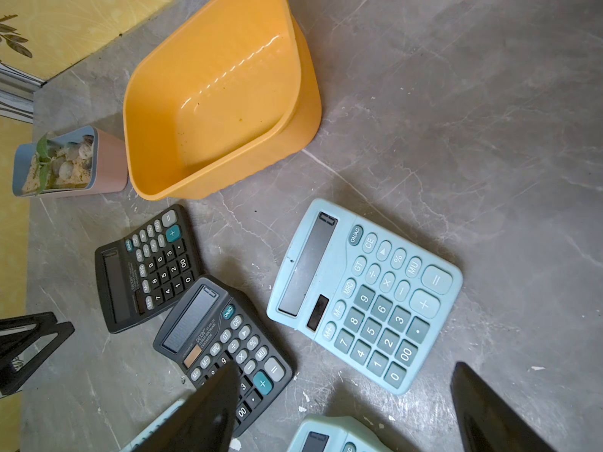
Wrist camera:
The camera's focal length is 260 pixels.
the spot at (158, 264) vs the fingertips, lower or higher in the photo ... higher
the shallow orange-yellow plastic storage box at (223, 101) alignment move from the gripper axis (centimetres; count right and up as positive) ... -16.1, 7.7
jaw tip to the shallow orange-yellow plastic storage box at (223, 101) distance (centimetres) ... 36.3
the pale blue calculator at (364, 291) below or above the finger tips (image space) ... above
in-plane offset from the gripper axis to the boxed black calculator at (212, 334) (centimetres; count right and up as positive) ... -15.0, -14.8
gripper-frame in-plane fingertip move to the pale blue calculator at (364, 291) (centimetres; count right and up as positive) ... 2.1, -6.3
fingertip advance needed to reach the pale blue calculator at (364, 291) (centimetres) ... 12.2
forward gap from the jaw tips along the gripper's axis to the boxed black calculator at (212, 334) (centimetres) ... 15.1
